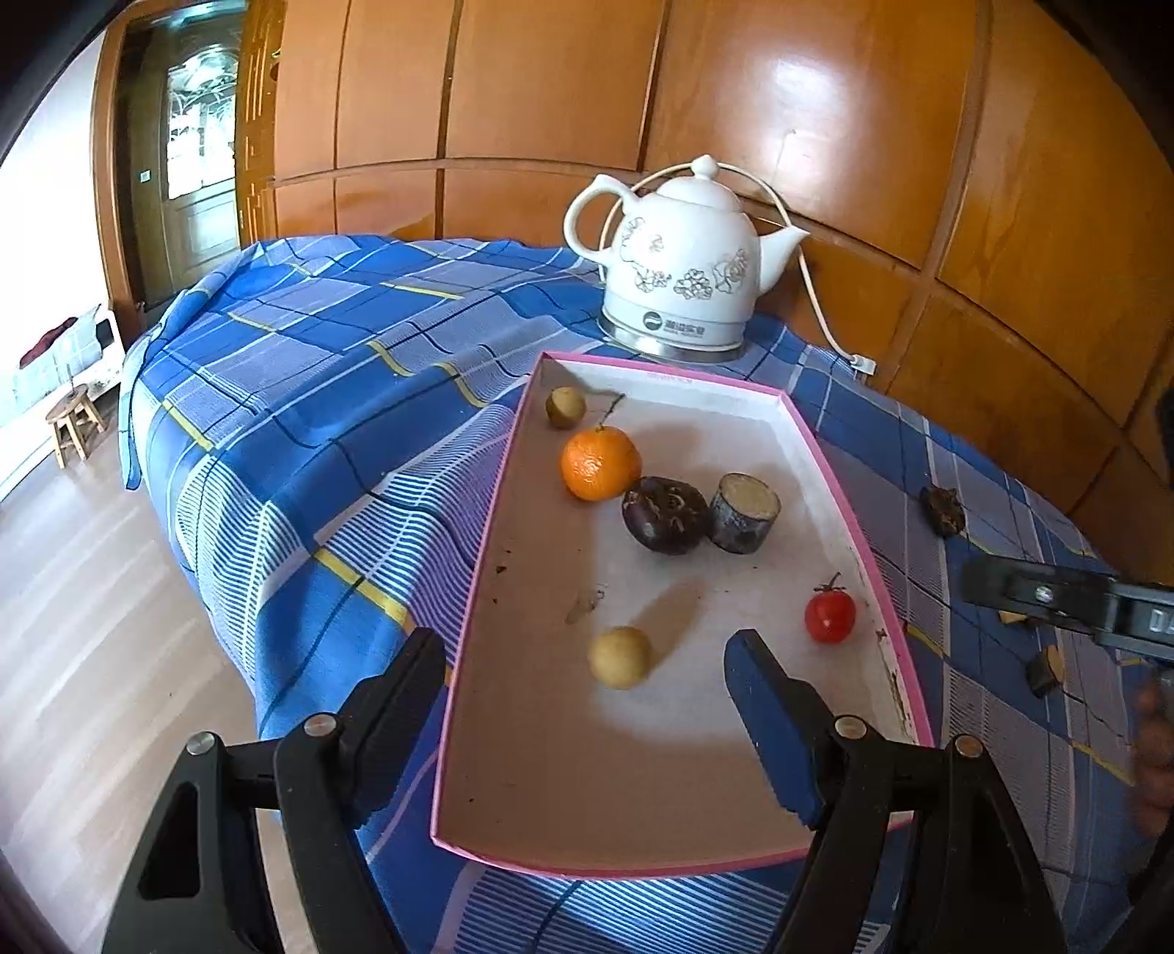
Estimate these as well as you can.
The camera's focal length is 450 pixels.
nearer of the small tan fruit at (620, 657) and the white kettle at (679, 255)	The small tan fruit.
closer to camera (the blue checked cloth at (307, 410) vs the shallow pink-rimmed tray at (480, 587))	The shallow pink-rimmed tray.
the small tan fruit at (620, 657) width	0.024 m.
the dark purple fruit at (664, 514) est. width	0.044 m.
